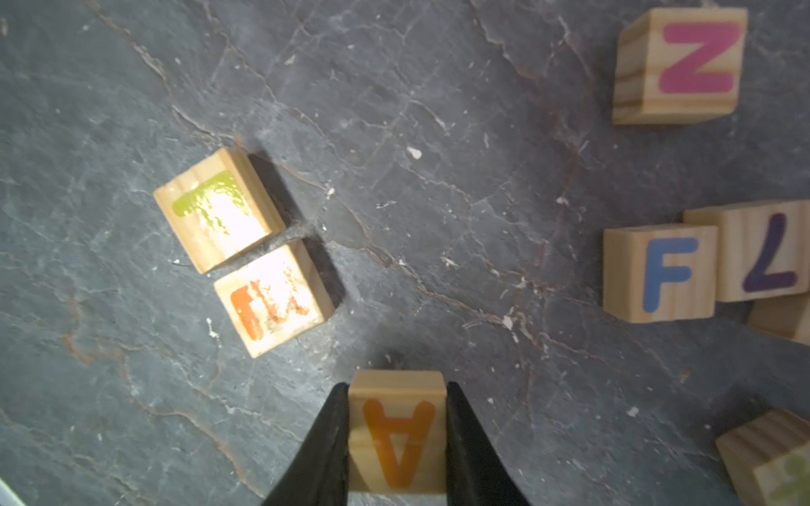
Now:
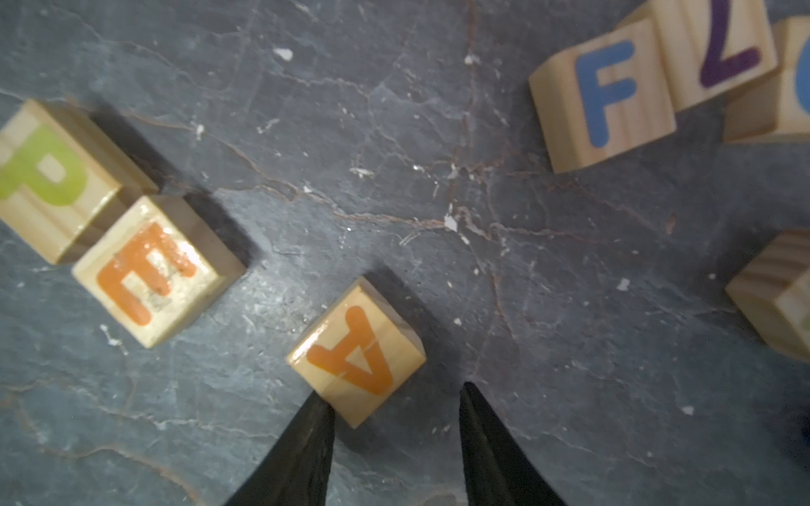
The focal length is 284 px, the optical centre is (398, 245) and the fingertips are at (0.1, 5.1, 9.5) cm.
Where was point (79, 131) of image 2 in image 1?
[247, 177]
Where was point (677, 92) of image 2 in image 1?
[722, 287]
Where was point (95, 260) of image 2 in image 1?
[234, 282]
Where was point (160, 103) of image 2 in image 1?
[306, 162]
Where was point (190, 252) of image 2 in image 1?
[308, 297]
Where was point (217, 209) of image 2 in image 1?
[326, 256]
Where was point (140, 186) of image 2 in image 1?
[278, 228]
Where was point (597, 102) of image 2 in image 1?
[657, 278]
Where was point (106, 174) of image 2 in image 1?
[263, 222]
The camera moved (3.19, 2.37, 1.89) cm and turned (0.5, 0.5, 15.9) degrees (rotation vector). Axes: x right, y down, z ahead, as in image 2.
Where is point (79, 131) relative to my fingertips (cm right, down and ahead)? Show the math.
Same point in image 1: (247, 177)
Lens distortion: small
With the camera's turn undone = (247, 177) rotated by (-0.5, -0.5, -15.9) degrees = (231, 224)
Shift in x = 231 - 79 = 152 px
Pixels from centre = 231 - 398 = -167 px
Depth = (focal length × move right - pixels from centre × move ahead) / shift = (284 × 3.19 - (-167) × 1.89) / 152 = (905.96 - (-315.63)) / 152 = 1221.59 / 152 = 8.0 cm
Right of the camera ≈ -9.1 cm
Down from the camera ≈ -3.0 cm
Offset = (right, down, depth) - fingertips = (-9.1, -3.0, 8.0) - (0.1, 5.1, 9.5) = (-9.2, -8.1, -1.5) cm
Between the fingers? no
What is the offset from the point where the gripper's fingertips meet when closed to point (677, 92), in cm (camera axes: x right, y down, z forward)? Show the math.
Same point in image 1: (722, 287)
Lens distortion: small, but non-square pixels can throw off triangulation
Depth ≈ 7.9 cm
Right of the camera ≈ 7.8 cm
Down from the camera ≈ -4.0 cm
Offset = (right, down, depth) - fingertips = (7.8, -4.0, 7.9) - (0.1, 5.1, 9.5) = (7.7, -9.1, -1.6) cm
Between the fingers? no
